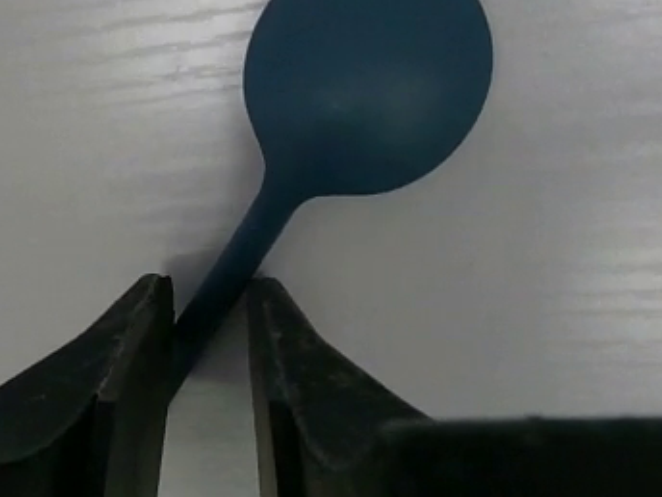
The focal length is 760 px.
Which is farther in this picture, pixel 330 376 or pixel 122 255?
pixel 122 255

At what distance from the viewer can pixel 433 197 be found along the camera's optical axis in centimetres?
14.4

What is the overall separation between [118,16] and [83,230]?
4.4cm

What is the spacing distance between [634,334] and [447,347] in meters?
0.03

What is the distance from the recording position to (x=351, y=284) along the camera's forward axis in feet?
0.49

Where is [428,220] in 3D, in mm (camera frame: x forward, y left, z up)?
(145, -18, 5)

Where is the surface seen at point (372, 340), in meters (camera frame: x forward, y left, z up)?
(0.153, -0.008, -0.018)

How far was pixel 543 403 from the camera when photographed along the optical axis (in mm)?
154

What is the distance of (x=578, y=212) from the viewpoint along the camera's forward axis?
0.14 meters

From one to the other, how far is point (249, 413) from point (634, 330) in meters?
0.08

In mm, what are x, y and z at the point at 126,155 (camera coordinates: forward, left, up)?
(146, 41, 19)

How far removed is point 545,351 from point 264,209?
0.199ft

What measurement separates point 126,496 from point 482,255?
0.08 meters

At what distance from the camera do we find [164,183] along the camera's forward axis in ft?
0.48

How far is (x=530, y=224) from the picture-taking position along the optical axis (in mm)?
144

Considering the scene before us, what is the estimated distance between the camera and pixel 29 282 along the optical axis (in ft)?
0.51

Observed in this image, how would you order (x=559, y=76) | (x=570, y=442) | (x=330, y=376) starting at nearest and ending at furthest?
(x=570, y=442) → (x=330, y=376) → (x=559, y=76)

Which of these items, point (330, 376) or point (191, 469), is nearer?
point (330, 376)

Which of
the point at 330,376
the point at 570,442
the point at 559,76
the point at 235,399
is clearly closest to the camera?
the point at 570,442

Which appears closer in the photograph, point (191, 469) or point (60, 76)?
point (60, 76)

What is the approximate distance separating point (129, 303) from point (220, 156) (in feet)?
0.12

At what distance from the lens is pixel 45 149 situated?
0.482ft

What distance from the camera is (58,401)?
0.08 m
